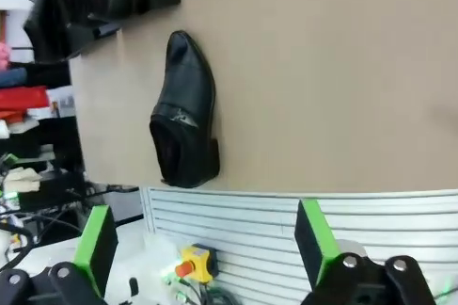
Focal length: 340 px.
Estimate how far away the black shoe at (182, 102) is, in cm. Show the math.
Actual span ~ 26.9 cm
Endpoints: (178, 31), (187, 187)
Span in pixels = sqrt((187 - 178)**2 + (187 - 31)**2) = 156 px
Distance = focal length * actual span / span in pixels = 340 * 26.9 / 156 = 58.6 cm
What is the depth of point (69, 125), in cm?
205.8
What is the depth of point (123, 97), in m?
0.807
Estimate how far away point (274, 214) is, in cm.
68.8
